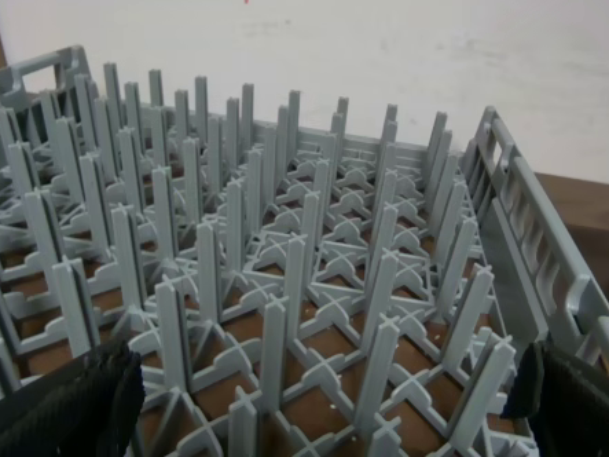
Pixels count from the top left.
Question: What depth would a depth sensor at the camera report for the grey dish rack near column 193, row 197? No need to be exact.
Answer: 38 cm

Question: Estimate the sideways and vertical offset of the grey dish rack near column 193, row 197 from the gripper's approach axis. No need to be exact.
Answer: left by 11 cm, down by 9 cm

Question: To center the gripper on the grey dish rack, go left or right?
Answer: left

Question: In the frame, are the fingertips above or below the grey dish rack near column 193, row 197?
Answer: below

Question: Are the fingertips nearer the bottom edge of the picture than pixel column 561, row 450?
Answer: no

